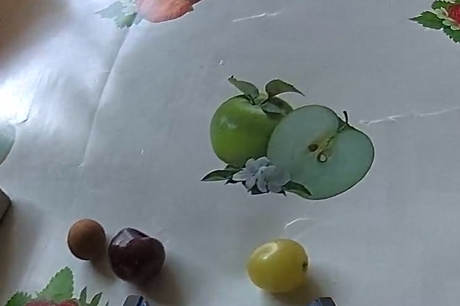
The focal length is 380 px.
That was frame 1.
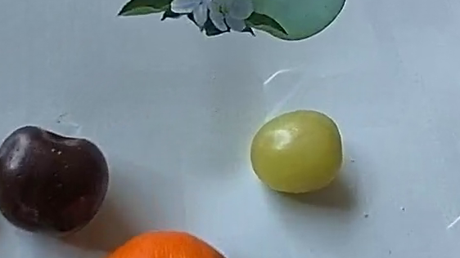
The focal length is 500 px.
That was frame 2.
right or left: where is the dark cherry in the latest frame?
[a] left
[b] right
[a] left
